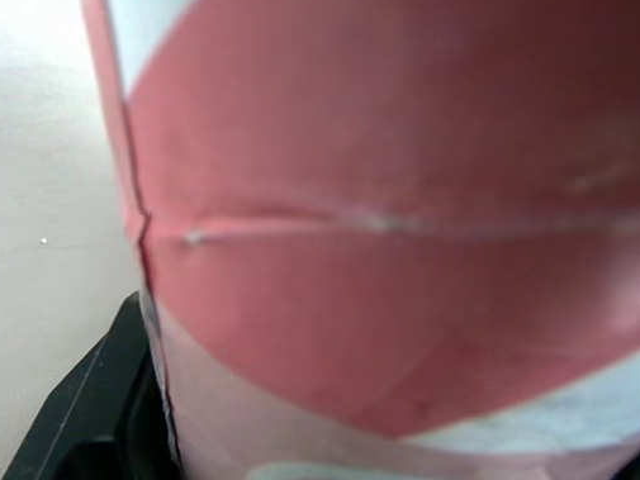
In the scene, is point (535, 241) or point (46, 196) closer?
point (535, 241)

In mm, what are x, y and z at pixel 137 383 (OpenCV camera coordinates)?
(-23, 18, 62)

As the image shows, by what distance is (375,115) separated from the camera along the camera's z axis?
0.150ft

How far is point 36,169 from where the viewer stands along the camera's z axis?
13.0 cm

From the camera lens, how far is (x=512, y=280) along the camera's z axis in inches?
1.98

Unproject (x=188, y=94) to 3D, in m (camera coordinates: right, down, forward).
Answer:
(-0.013, -0.015, 0.049)

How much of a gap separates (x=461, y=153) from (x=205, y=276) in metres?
0.03

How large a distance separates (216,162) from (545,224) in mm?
33

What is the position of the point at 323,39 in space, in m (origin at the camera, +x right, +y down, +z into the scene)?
(0.000, -0.018, 0.044)

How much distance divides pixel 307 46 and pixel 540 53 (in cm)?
2.1

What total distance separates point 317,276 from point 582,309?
0.092ft

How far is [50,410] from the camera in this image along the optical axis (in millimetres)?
60

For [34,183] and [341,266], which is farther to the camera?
[34,183]

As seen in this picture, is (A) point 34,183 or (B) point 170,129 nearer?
(B) point 170,129

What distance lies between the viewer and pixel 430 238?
0.05 meters

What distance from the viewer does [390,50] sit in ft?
0.14

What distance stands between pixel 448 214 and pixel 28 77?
15.5cm

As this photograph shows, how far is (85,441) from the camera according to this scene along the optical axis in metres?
0.06

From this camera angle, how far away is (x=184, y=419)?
0.204 feet

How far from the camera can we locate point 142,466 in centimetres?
6.2

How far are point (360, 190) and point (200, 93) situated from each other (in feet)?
0.06
